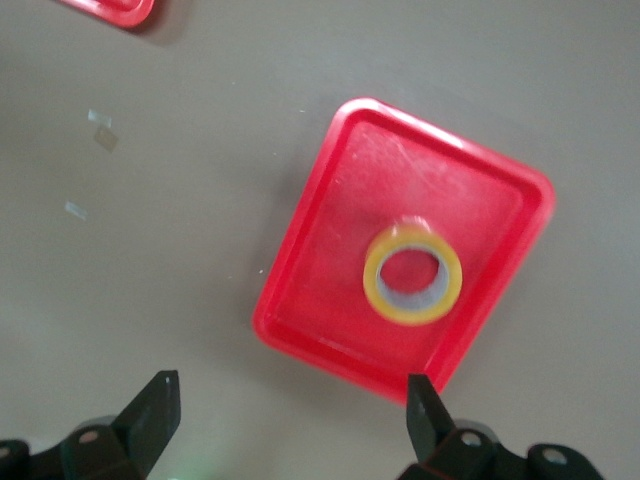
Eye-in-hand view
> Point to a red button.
not in the image
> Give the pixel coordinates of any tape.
(412, 273)
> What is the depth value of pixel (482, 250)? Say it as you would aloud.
forty-seven centimetres
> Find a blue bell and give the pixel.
not in this picture
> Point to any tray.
(320, 200)
